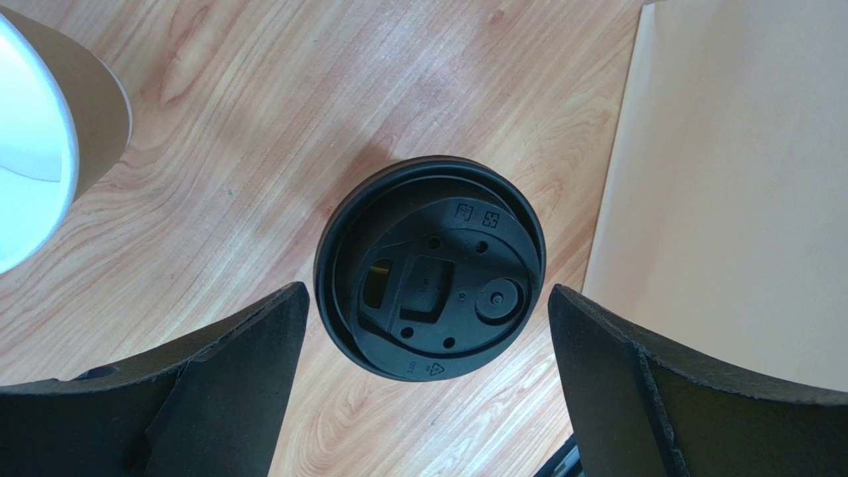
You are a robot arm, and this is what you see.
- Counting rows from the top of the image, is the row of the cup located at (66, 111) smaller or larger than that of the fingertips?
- smaller
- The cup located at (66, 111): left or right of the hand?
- left
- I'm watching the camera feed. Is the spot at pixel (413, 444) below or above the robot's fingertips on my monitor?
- below
